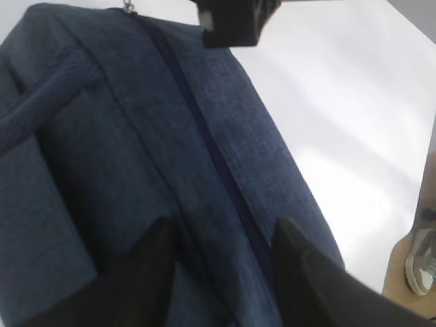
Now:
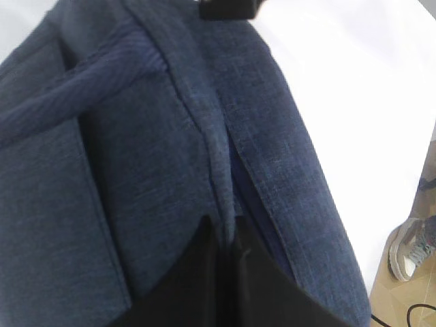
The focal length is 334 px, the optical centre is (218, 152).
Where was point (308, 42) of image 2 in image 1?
[304, 65]
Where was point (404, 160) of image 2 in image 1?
[406, 173]
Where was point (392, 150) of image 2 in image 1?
[393, 164]
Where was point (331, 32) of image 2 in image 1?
[325, 54]
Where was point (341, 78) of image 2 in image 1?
[338, 97]
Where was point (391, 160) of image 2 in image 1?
[393, 173]
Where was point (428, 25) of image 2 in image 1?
[422, 42]
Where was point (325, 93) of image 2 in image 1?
[323, 112]
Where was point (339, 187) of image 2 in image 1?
[342, 202]
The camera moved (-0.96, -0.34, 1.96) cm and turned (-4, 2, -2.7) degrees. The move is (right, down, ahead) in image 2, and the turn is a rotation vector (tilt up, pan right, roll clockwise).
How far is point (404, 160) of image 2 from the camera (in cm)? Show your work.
Match in image 1: (406, 173)
Lens distortion: small
Without the rotation = (406, 173) rotated by (4, -2, 2.7) degrees = (390, 158)
Disparity in x = 390 − 404 = -14 px
Pixels from centre = 390 − 218 = 172 px
Depth = (focal length × move right − pixels from centre × move ahead) / disparity = (334 × (-0.96) − 172 × 1.96) / (-14) = (-320.64 − 337.12) / (-14) = -657.76 / (-14) = 47.0 cm
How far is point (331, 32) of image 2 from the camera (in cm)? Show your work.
Match in image 1: (325, 54)
Lens distortion: small
Without the rotation = (325, 54) rotated by (4, -2, 2.7) degrees = (320, 34)
Disparity in x = 320 − 331 = -11 px
Pixels from centre = 320 − 218 = 102 px
Depth = (focal length × move right − pixels from centre × move ahead) / disparity = (334 × (-0.96) − 102 × 1.96) / (-11) = (-320.64 − 199.92) / (-11) = -520.56 / (-11) = 47.3 cm
